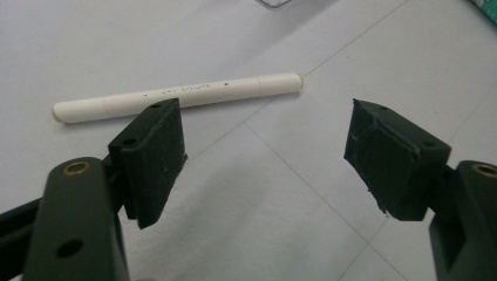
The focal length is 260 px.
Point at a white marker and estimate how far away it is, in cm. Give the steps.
Pixel: (123, 104)
Edges: (53, 114), (302, 80)
Span in pixels = √((302 − 53)² + (114 − 80)²) = 251 px
Real span ≈ 14.5 cm
Depth = focal length × real span ÷ span in pixels = 260 × 14.5 ÷ 251 = 15.0 cm
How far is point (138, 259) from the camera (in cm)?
11.6
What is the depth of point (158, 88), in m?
0.163
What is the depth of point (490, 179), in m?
0.065
